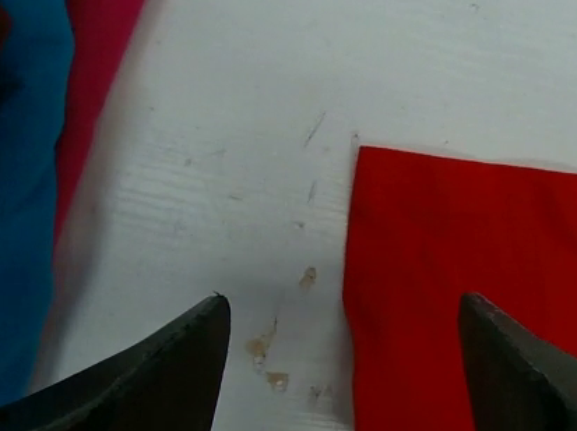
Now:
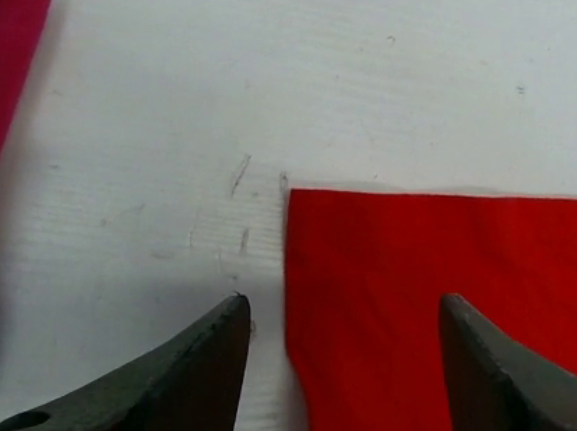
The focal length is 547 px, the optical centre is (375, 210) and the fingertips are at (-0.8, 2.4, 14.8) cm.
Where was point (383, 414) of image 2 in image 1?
[429, 375]
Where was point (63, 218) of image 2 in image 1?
[156, 154]
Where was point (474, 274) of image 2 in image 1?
[540, 249]
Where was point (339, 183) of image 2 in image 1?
[409, 144]
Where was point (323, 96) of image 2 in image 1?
[400, 60]
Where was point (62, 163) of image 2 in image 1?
[159, 106]
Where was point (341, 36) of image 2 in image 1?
[423, 2]
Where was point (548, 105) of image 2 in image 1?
out of view
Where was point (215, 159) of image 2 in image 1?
[293, 113]
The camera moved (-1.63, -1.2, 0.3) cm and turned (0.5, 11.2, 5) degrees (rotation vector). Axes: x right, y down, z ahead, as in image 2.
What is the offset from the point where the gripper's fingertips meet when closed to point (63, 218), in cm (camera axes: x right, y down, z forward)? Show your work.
Match in image 1: (156, 154)
Lens distortion: small
With the camera's turn undone = (156, 154) rotated by (-0.5, -11.2, -5) degrees = (15, 179)
Shift in x = 15 - 63 = -48 px
Pixels from centre = 15 - 375 = -360 px
Depth = (focal length * move right - pixels from centre * move ahead) / shift = (547 * (-1.63) - (-360) * 0.3) / (-48) = (-891.61 - (-108)) / (-48) = -783.61 / (-48) = 16.3 cm
Right of the camera = (x - centre x) * depth / focal length = (63 - 375) * 16.3 / 547 = -9.3 cm
Down from the camera = (y - centre y) * depth / focal length = (218 - 210) * 16.3 / 547 = 0.2 cm
Offset = (right, down, depth) - fingertips = (-9.3, 0.2, 16.3) - (-0.8, 2.4, 14.8) = (-8.5, -2.2, 1.5) cm
Is that point where the fingertips would close? no
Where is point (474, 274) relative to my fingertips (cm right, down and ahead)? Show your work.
Match in image 1: (540, 249)
Lens distortion: small
With the camera's turn undone = (540, 249) rotated by (-0.5, -11.2, -5) degrees = (432, 243)
Shift in x = 432 - 474 = -42 px
Pixels from centre = 432 - 375 = 57 px
Depth = (focal length * move right - pixels from centre * move ahead) / shift = (547 * (-1.63) - 57 * 0.3) / (-42) = (-891.61 - 17.1) / (-42) = -908.71 / (-42) = 21.6 cm
Right of the camera = (x - centre x) * depth / focal length = (474 - 375) * 21.6 / 547 = 3.9 cm
Down from the camera = (y - centre y) * depth / focal length = (274 - 210) * 21.6 / 547 = 2.5 cm
Offset = (right, down, depth) - fingertips = (3.9, 2.5, 21.6) - (-0.8, 2.4, 14.8) = (4.7, 0.1, 6.8) cm
Is that point where the fingertips would close? no
